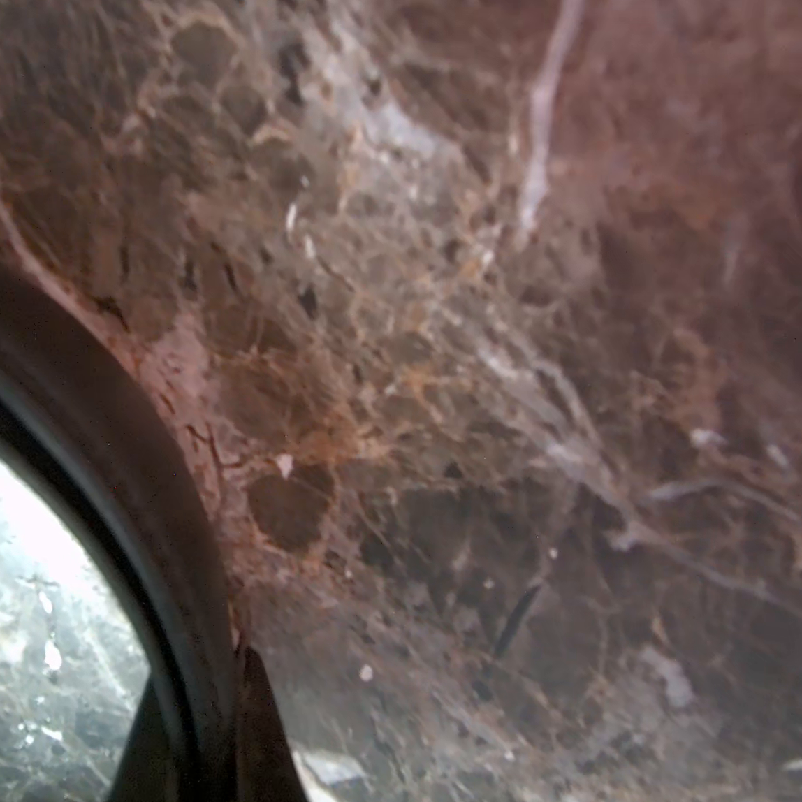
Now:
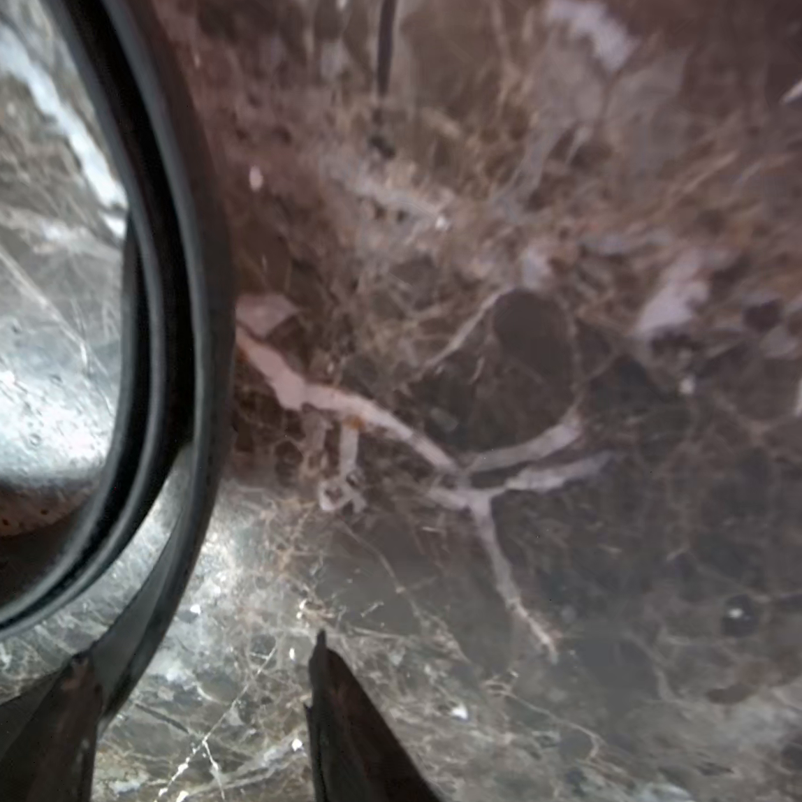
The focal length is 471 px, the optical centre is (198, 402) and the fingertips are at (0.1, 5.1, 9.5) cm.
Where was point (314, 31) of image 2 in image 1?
[458, 594]
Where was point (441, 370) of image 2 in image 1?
out of view
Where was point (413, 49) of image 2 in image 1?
[532, 637]
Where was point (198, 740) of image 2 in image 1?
out of view
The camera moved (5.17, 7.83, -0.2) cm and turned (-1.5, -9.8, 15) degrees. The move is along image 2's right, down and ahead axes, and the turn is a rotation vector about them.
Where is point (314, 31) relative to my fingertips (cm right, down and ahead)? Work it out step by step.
Match in image 1: (458, 594)
Lens distortion: small
Corrected for the turn = (458, 594) rotated by (1.5, 9.8, -15) degrees = (618, 510)
Shift in y = 510 - 31 = 479 px
Pixels from centre = 510 - 402 = 108 px
Depth = (focal length · move down - pixels from centre · move ahead) / shift = (471 · 7.83 - 108 · (-0.2)) / 479 = (3687.93 - (-21.6)) / 479 = 3709.53 / 479 = 7.7 cm
Right of the camera ≈ 1.9 cm
Down from the camera ≈ -5.7 cm
Offset = (right, down, depth) - fingertips = (1.9, -5.7, 7.7) - (0.1, 5.1, 9.5) = (1.8, -10.8, -1.8) cm
If I closed now, would that point be between the fingertips? no
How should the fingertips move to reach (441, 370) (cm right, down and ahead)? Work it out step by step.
Match in image 1: out of view, so can't triangulate
Depth by eye ≈ 9.8 cm
Right of the camera = (x - centre x) · depth / focal length = (441 - 198) · 9.8 / 471 = 5.1 cm
Down from the camera = (y - centre y) · depth / focal length = (370 - 402) · 9.8 / 471 = -0.7 cm
Offset = (right, down, depth) - fingertips = (5.1, -0.7, 9.8) - (0.1, 5.1, 9.5) = (5.0, -5.8, 0.3) cm
If I closed now, would that point be between the fingertips? no
